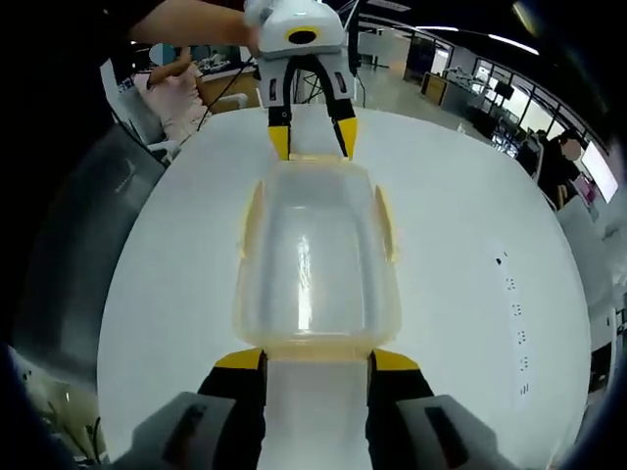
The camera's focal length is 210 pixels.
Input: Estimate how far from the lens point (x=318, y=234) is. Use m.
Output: 0.210 m
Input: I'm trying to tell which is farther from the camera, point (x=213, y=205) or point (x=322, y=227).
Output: Point (x=213, y=205)
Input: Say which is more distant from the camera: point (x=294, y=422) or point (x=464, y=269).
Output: Point (x=464, y=269)
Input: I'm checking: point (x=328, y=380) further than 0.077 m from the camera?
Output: Yes
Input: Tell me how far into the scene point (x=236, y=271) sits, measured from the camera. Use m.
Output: 0.210 m
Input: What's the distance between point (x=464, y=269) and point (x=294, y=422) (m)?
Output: 0.265 m
